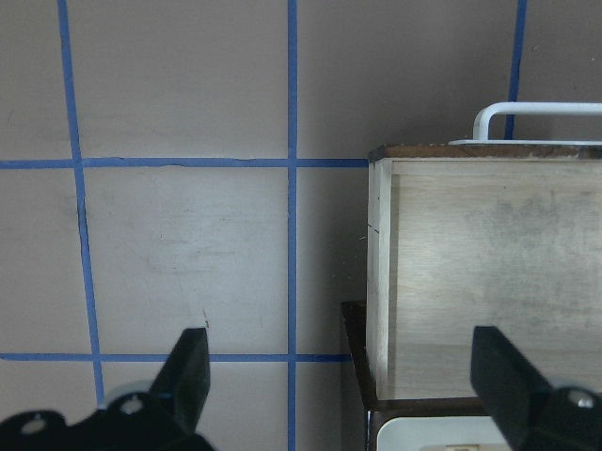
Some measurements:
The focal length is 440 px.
The depth at the surface at (475, 406) is 0.316 m.
The depth at the surface at (57, 69) is 0.465 m.
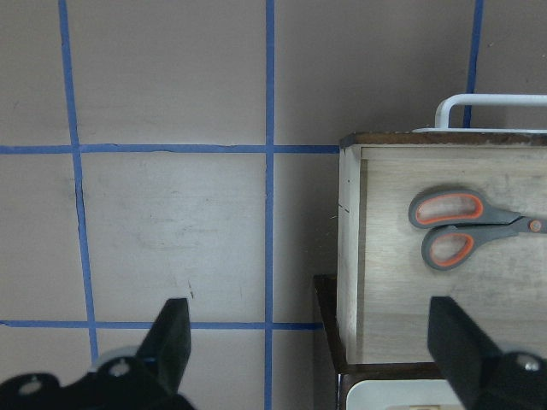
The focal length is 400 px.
The depth at the surface at (379, 96) is 0.476 m.
The depth at the surface at (416, 155) is 0.372 m.
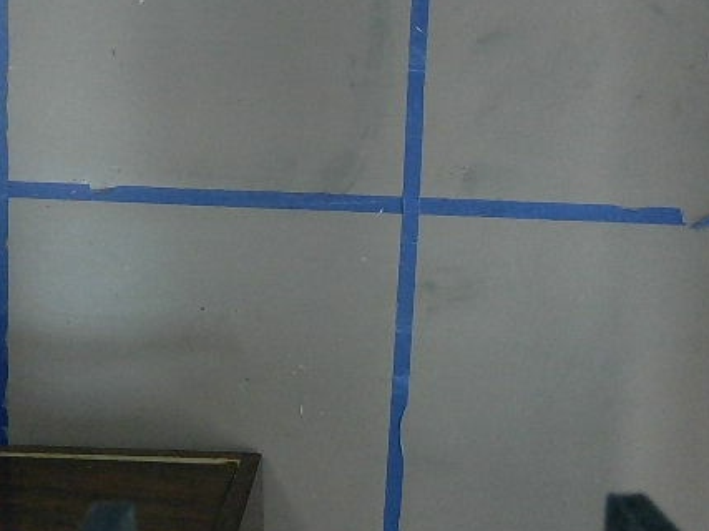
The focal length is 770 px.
The depth at the surface at (568, 452) is 0.467 m.
The depth at the surface at (407, 228) is 0.447 m.
